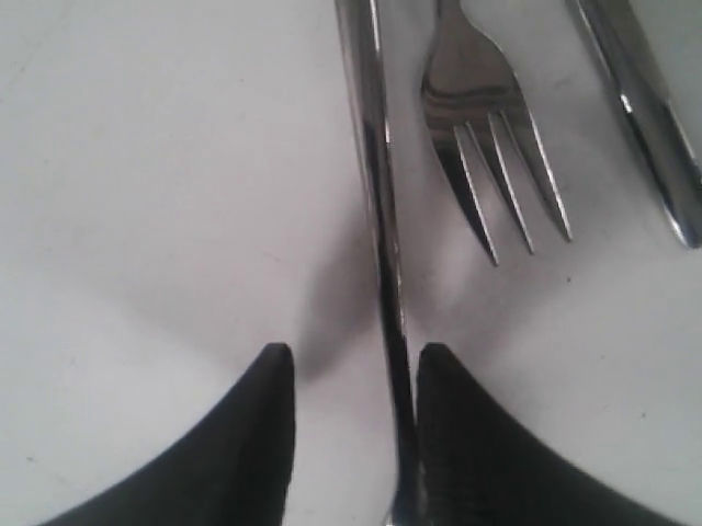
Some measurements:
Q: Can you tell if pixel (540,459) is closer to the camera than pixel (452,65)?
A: yes
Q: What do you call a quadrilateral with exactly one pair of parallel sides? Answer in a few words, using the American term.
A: A trapezoid
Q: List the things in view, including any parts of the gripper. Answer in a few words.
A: Fork, two long metal items, two gripper fingers, tabletop
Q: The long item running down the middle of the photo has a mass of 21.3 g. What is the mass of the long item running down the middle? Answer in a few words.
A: 21.3 g
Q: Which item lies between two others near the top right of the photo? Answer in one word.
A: Fork
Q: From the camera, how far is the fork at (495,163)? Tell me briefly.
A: About 0.124 metres.
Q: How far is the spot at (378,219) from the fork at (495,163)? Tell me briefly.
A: The distance is about 0.030 metres.
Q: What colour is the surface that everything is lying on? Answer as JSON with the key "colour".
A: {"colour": "white"}
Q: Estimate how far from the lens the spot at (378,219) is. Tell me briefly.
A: It's 0.125 metres away.
